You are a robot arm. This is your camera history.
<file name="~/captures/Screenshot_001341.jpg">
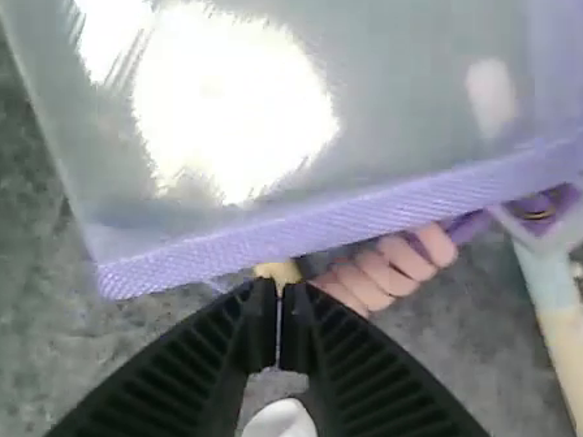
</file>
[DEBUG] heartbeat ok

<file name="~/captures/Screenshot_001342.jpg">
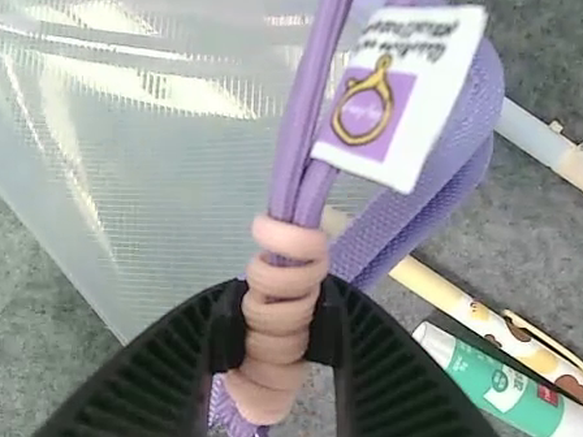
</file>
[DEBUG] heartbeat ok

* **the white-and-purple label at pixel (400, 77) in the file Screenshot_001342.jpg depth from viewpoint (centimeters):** 9.2
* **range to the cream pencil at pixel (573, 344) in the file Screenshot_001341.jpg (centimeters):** 16.6
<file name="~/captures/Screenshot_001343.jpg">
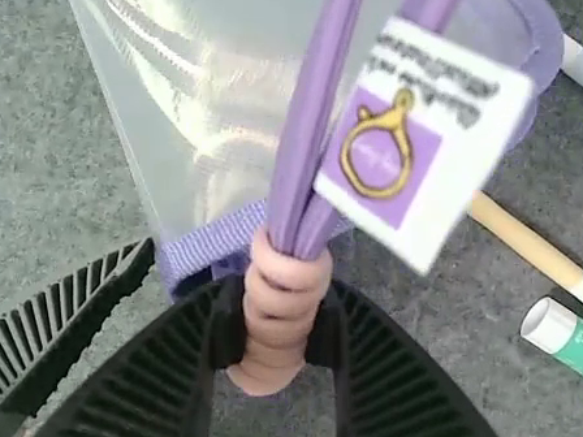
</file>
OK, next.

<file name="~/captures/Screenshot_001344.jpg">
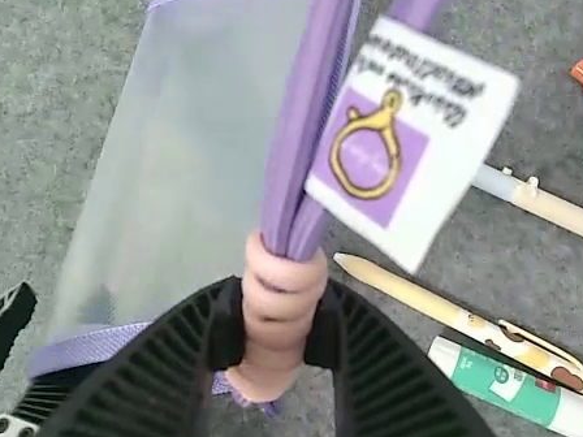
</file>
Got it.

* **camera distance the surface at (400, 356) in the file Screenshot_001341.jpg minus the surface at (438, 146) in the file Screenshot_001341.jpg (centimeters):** -5.6
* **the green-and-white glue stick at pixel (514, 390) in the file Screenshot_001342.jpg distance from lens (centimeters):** 22.0
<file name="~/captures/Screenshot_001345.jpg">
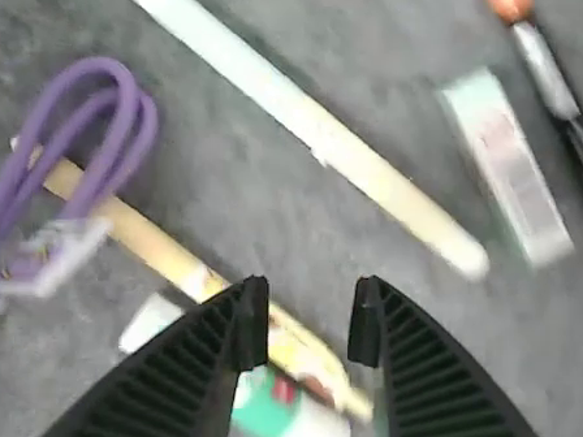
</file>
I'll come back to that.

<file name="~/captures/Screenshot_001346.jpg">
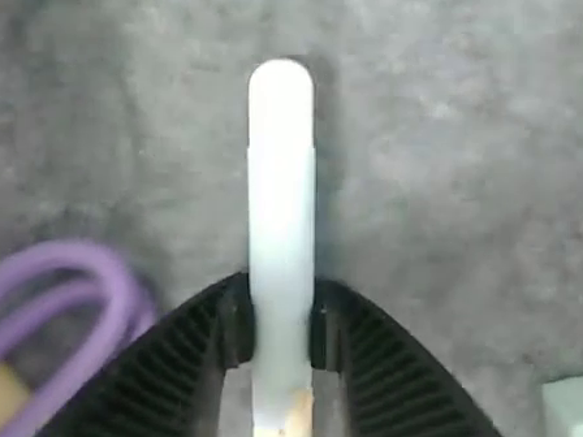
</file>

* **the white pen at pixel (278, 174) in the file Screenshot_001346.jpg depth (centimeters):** 10.4
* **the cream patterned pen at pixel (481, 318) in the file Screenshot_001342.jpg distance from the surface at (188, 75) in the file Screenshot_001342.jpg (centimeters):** 14.9
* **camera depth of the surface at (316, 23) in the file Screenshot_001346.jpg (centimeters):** 10.7
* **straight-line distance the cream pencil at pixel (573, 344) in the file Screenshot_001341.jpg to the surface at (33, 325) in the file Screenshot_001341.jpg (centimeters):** 15.2
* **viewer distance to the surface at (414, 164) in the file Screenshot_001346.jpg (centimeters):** 11.5
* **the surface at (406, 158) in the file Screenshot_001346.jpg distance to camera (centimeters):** 11.5
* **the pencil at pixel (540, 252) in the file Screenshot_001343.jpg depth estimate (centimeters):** 23.7
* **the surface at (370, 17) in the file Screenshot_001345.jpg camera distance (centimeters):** 18.6
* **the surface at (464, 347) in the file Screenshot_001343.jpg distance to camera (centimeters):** 25.4
